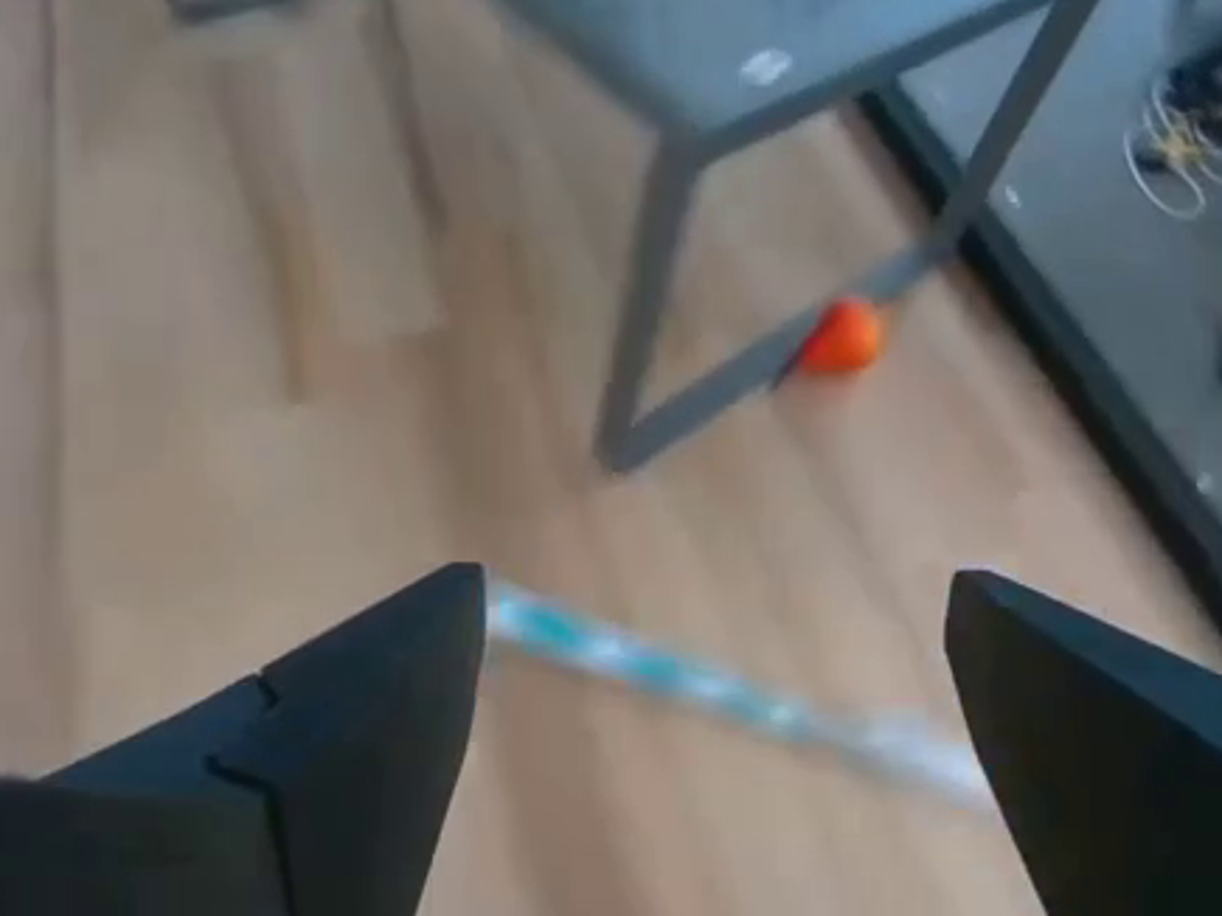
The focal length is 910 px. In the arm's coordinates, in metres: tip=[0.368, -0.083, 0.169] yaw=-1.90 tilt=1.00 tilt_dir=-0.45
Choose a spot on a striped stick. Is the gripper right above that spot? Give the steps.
Striped stick: at (728, 695)
Going straight down, the gripper lands at: (567, 882)
Error right in the image ≈ 0.049 m
Error up in the image ≈ 0.056 m
Image right, in the arm's axes = (cos(yaw), sin(yaw)) = (cos(-1.90), sin(-1.90)) = (-0.323, -0.946)
Image up, in the arm's axes = (-sin(yaw), cos(yaw)) = (0.946, -0.323)
Move = error right × image right + error up × image up = 0.049 × (-0.323, -0.946) + 0.056 × (0.946, -0.323) = (0.037, -0.064) m
Goal = tip + move = (0.368, -0.083) + (0.037, -0.064) = (0.405, -0.147) m
Distance to move = √(0.037² + (-0.064)²) = 0.074 m
Lined up (within 0.02 m)? 0.074 ≥ 0.02, so no
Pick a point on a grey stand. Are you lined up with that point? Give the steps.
Grey stand: at (880, 18)
Going straight down, the gripper lands at: (567, 882)
Error right in the image ≈ 0.060 m
Error up in the image ≈ 0.196 m
Image right, in the arm's axes = (cos(yaw), sin(yaw)) = (cos(-1.90), sin(-1.90)) = (-0.323, -0.946)
Image up, in the arm's axes = (-sin(yaw), cos(yaw)) = (0.946, -0.323)
Move = error right × image right + error up × image up = 0.060 × (-0.323, -0.946) + 0.196 × (0.946, -0.323) = (0.166, -0.120) m
Goal = tip + move = (0.368, -0.083) + (0.166, -0.120) = (0.534, -0.203) m
Distance to move = √(0.166² + (-0.120)²) = 0.205 m
Lined up (within 0.02 m)? 0.205 ≥ 0.02, so no
